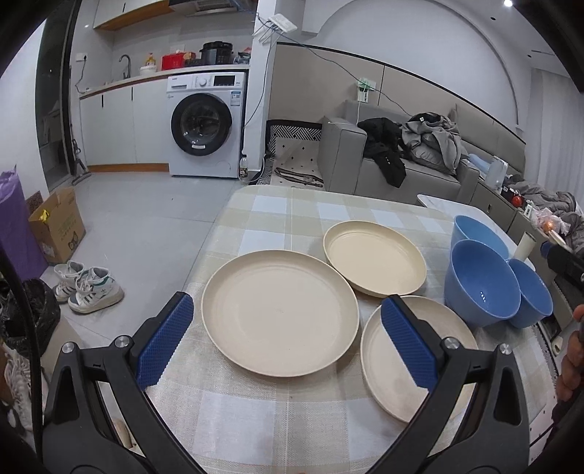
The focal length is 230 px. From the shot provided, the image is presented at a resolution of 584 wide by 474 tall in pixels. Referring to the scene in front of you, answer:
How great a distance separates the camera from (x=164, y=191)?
1.905 meters

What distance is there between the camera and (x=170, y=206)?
1702mm

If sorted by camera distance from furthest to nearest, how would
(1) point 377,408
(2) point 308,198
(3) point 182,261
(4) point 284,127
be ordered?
(4) point 284,127
(3) point 182,261
(2) point 308,198
(1) point 377,408

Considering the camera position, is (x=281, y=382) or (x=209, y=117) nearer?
(x=281, y=382)

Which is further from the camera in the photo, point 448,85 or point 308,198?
point 448,85

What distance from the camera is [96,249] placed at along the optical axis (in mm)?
1130

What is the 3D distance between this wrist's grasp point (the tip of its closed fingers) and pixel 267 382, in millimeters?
199

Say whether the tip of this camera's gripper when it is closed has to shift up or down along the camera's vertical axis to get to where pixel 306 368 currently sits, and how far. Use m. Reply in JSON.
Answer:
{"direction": "down", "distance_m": 0.153}

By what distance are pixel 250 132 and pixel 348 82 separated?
1.268 metres

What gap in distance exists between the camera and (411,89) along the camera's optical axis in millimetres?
2003

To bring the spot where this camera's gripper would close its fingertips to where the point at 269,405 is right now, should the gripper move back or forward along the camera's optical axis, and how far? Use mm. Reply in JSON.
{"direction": "forward", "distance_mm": 84}

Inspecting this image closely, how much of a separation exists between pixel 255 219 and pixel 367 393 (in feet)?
1.512

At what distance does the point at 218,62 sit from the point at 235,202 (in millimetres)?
2062

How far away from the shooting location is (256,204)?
631 mm

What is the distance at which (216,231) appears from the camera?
50.5 centimetres

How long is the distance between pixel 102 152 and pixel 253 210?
8.394ft

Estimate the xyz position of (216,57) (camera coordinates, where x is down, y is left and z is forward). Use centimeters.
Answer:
(-177.6, 69.2, 170.2)

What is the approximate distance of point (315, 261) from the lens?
419mm

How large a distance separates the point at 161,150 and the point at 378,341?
96.13 inches

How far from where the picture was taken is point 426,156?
1.985 meters

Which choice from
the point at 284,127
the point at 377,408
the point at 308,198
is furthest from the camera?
the point at 284,127

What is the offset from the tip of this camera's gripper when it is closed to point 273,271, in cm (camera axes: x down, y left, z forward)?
(4.2, 2.0, 28.9)

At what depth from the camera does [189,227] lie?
1.506m

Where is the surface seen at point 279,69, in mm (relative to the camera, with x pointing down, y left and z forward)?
(-1785, 47, 2000)

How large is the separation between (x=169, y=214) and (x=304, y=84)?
194.0cm

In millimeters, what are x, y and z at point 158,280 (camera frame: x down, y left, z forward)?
(271, 685, 1071)
